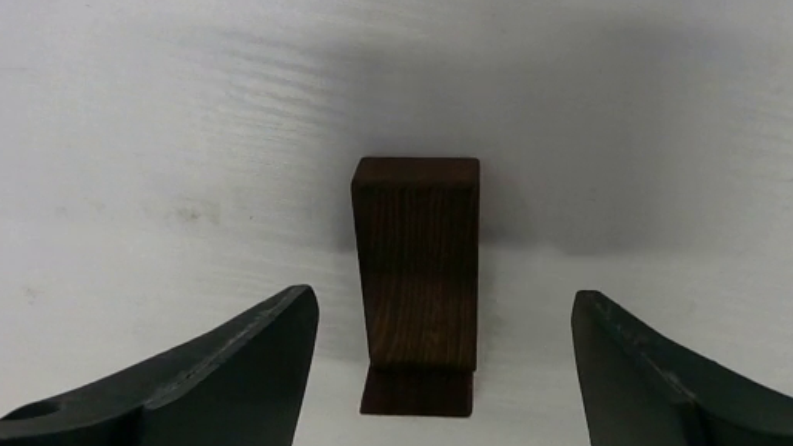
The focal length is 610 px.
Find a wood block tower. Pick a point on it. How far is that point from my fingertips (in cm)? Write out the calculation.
Where the fingertips would meet: pixel (443, 300), depth ≈ 14.9 cm
Wood block tower: pixel (418, 261), depth ≈ 14.5 cm
Forward = object depth - fingertip depth = 14.5 - 14.9 = -0.4 cm
Right of the fingertips ≈ -0.6 cm
Down from the fingertips ≈ -1.0 cm
Straight-line distance = √(forward² + right² + down²) = √((-0.4)² + (-0.6)² + (-1.0)²) = 1.2 cm
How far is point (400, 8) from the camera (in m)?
0.129
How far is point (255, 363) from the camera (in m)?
0.110
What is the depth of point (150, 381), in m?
0.086
